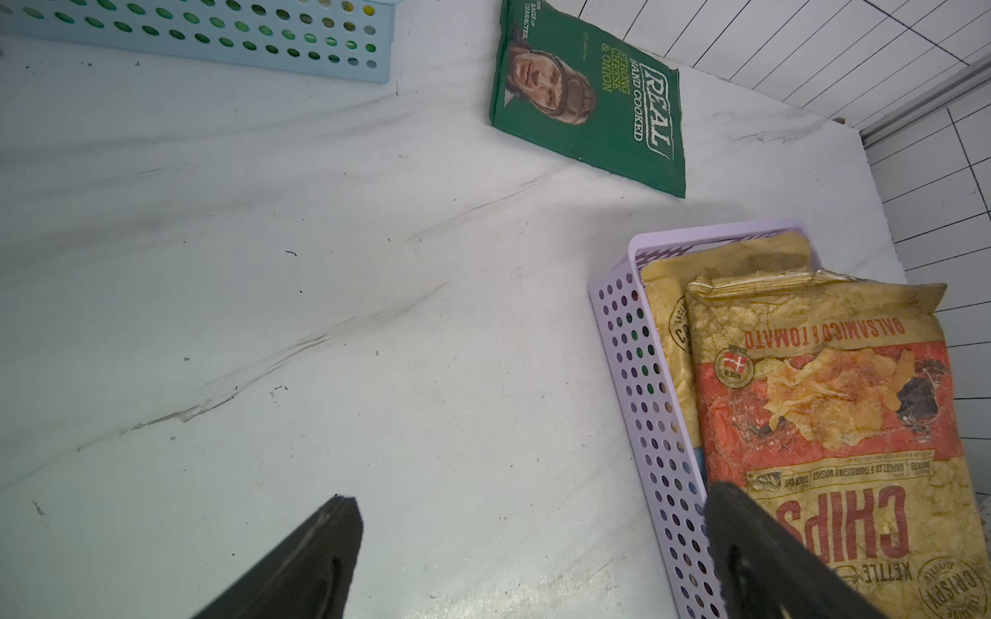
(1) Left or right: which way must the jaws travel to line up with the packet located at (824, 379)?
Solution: right
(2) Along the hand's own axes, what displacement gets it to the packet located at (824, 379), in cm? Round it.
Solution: right: 26 cm; down: 9 cm; forward: 17 cm
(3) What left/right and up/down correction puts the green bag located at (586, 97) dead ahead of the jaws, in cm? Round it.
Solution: right: 9 cm; up: 11 cm
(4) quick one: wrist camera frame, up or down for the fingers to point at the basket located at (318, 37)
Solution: up
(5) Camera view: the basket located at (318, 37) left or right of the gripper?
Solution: left
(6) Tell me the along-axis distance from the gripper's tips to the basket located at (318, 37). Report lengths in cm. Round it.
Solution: ~27 cm
